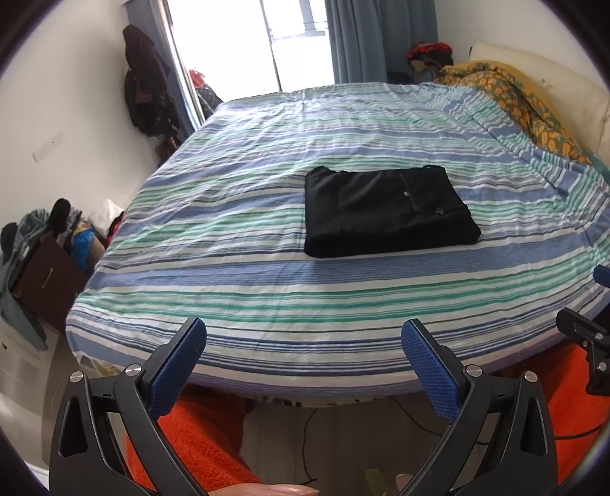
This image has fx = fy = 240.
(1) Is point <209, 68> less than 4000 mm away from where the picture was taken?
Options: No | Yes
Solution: Yes
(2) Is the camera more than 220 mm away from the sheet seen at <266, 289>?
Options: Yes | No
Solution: Yes
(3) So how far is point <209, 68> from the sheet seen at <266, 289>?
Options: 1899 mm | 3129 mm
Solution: 3129 mm
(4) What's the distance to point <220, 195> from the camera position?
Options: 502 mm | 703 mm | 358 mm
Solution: 502 mm
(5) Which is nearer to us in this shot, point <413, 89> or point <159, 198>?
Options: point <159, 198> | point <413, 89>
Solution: point <159, 198>
